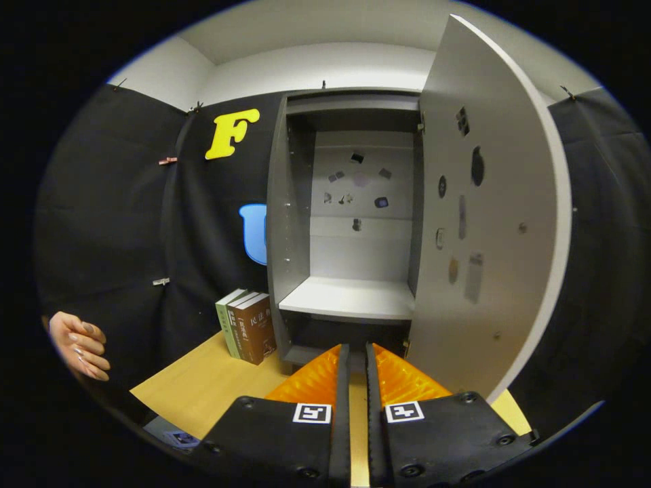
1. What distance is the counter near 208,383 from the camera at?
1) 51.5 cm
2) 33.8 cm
1
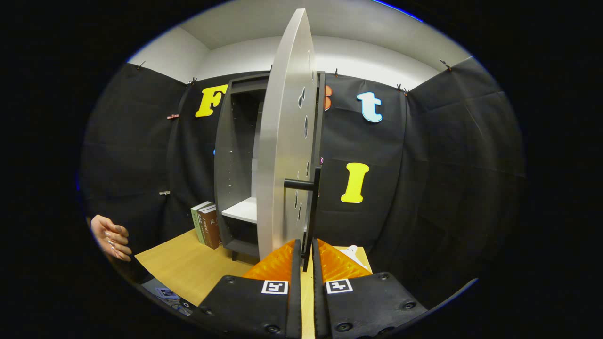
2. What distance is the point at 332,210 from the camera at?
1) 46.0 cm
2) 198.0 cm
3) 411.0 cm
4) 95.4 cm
4
